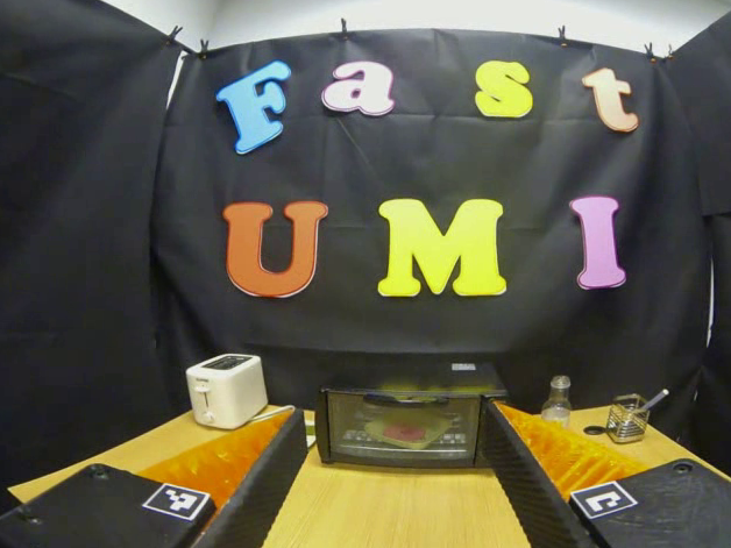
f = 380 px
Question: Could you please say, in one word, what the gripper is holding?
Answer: Nothing

Question: What depth does the camera see the white toaster at <225, 390> at? I need it in cm. No need to be exact. Digits only.
Answer: 72

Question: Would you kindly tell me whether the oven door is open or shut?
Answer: It is shut

Question: Tell me if the electric oven at <409, 422> is beyond 100 centimeters from the camera.
Answer: no

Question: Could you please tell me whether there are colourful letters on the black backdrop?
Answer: Yes, there are colourful letters on the black backdrop.

Question: Identify whichever of the point at <352, 455> and the point at <300, 385> lies farther from the camera.
Answer: point at <300, 385>

Question: Depth to the bottle at <556, 399>, please. I need it in cm. No need to be exact. Digits only.
Answer: 57

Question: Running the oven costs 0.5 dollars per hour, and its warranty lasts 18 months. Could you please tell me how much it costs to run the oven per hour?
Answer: 0.5 dollars per hour

